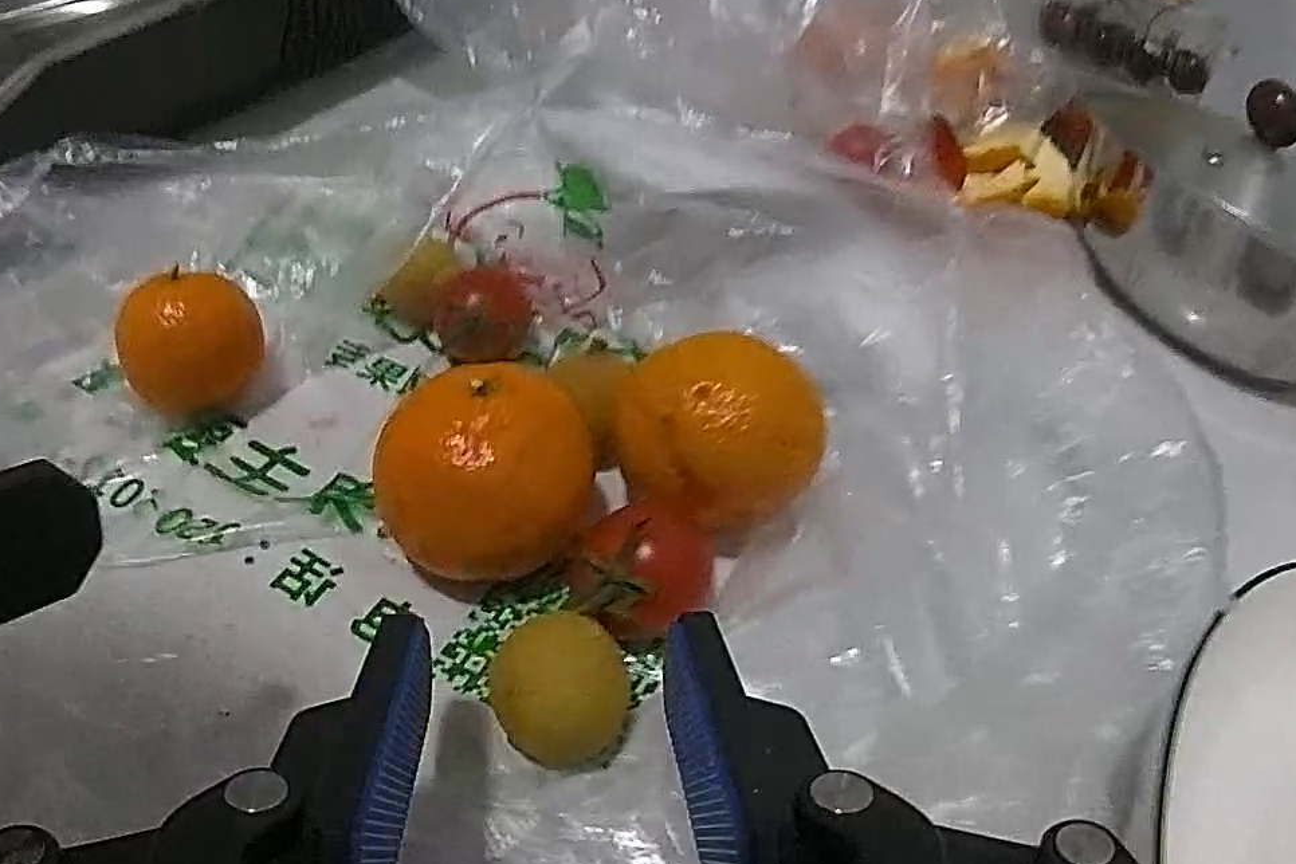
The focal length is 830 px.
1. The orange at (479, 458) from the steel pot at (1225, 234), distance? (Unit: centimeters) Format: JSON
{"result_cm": 26.9}
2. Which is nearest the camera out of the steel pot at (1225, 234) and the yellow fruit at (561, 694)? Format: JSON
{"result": "yellow fruit"}
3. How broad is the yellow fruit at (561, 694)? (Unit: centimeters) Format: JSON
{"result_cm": 2.4}
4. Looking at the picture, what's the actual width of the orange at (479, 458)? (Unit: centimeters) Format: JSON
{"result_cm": 4.3}
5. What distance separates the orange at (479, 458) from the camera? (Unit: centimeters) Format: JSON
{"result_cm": 15.1}
